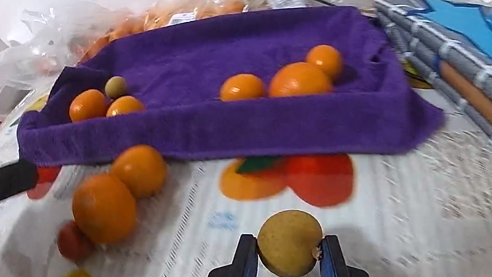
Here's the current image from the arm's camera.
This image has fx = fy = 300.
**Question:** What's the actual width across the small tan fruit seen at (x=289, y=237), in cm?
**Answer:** 2.4 centimeters

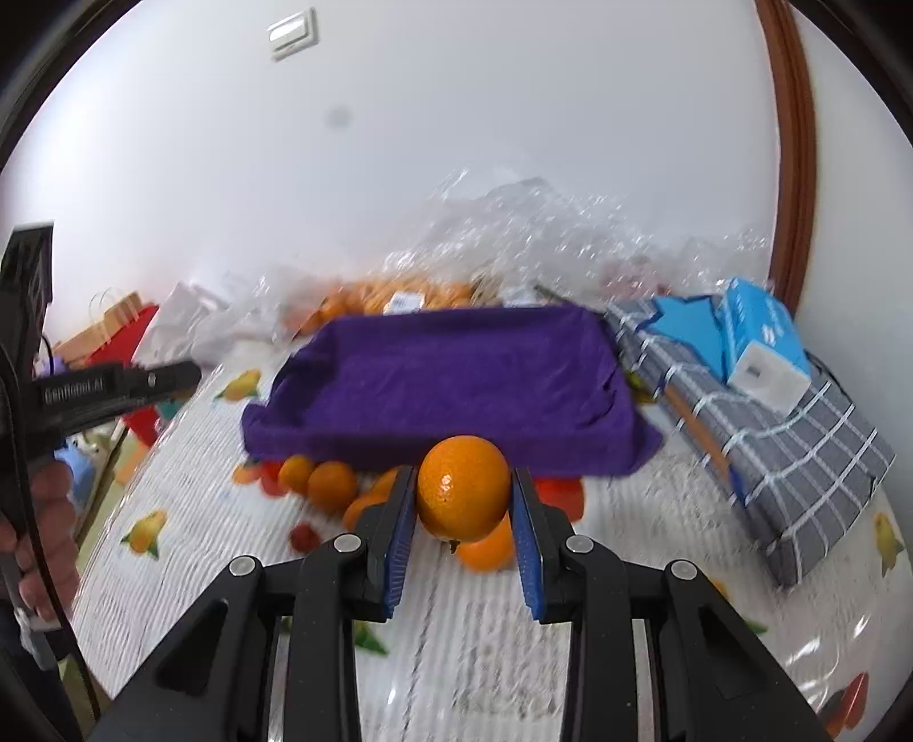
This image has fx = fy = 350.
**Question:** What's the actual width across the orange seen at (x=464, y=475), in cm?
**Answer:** 2.9 centimeters

